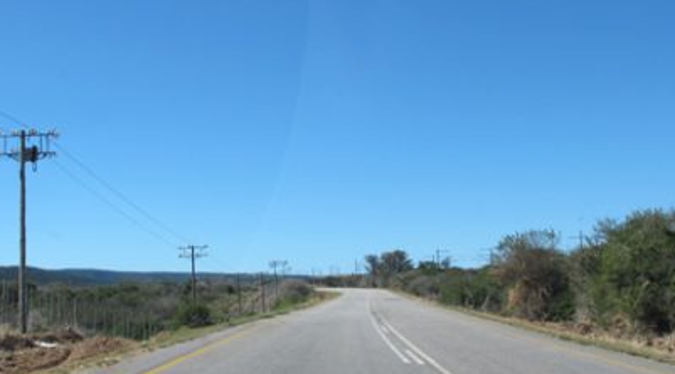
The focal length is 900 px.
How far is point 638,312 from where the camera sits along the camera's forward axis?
31.5 metres

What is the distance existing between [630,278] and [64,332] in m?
24.8

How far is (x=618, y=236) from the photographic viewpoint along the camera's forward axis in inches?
1368

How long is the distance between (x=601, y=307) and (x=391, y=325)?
8364 millimetres

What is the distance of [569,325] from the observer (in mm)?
41636

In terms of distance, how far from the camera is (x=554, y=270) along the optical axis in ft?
181

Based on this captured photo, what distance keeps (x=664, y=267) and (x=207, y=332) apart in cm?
1733

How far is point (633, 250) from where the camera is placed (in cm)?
3219

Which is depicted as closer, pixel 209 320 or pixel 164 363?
pixel 164 363

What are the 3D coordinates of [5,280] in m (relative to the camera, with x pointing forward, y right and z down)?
(46.02, -17.09, 4.81)

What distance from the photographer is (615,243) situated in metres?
34.4

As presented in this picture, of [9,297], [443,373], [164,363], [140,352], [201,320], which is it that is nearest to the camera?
[443,373]

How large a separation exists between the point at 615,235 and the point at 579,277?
10524 millimetres

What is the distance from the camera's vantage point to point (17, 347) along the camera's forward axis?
33.1 m

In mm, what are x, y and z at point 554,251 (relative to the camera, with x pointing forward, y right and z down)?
(55450, 13235, 3945)

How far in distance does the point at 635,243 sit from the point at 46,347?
2186 cm

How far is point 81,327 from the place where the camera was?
51.4 m

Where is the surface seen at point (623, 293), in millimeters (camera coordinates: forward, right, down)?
(32625, 10230, 3819)

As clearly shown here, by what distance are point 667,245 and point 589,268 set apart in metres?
12.0

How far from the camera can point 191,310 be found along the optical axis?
6750cm

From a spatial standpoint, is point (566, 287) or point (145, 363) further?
point (566, 287)

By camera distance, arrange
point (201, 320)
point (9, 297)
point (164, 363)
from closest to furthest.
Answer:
point (164, 363)
point (9, 297)
point (201, 320)

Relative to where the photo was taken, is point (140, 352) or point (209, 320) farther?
point (209, 320)
